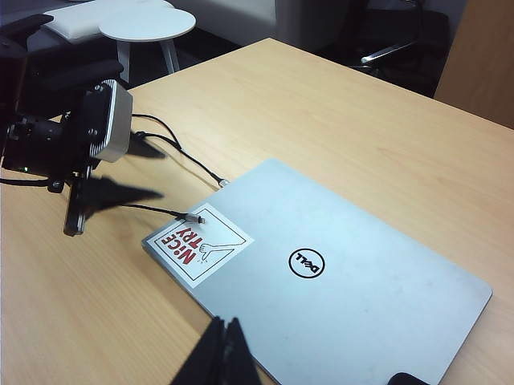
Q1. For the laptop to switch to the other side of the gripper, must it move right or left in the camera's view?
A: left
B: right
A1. A

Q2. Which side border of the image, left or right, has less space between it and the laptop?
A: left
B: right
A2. B

